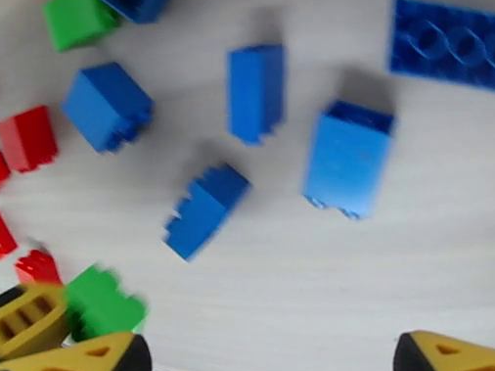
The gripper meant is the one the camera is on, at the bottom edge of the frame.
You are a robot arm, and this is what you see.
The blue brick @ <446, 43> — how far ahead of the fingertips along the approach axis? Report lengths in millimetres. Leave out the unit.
92
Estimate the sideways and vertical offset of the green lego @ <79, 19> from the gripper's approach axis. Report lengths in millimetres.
left by 113; up by 59
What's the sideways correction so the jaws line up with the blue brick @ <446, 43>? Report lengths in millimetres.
right by 63
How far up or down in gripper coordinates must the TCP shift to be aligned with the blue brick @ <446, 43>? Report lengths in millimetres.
up by 55
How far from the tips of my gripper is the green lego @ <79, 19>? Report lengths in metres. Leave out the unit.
0.201
